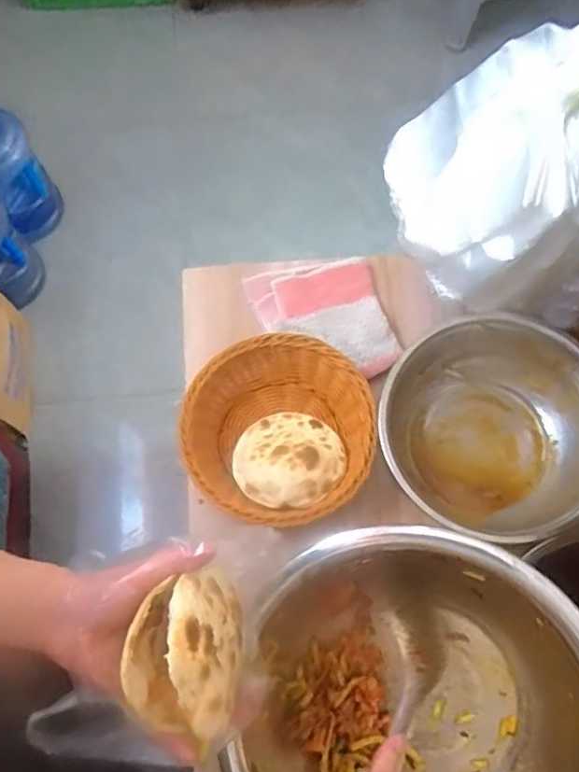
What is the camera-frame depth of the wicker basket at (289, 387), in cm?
65.2
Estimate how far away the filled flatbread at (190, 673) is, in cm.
40.7
